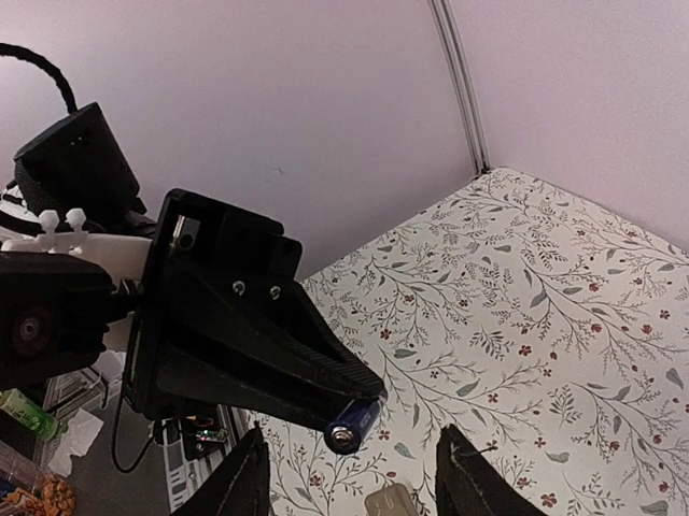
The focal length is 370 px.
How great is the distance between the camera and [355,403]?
0.358 feet

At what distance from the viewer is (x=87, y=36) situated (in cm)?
41.9

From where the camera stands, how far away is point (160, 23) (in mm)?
465

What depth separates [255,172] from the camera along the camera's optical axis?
2.134ft

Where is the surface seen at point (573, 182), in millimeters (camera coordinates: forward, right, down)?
(609, 440, -142)

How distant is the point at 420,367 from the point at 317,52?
55.5 cm

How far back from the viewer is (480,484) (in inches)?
2.50

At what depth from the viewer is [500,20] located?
0.537 metres

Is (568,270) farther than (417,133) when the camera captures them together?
No

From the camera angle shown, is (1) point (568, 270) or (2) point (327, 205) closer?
(1) point (568, 270)

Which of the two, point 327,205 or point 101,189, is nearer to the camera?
point 101,189

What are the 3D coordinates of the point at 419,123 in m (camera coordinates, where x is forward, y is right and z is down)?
(0.743, 0.157, -0.284)

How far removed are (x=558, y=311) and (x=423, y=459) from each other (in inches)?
10.66

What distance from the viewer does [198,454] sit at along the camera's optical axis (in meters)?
0.464

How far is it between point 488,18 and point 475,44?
75 mm

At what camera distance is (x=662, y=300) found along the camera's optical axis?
37.7 centimetres

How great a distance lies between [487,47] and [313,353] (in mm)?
721
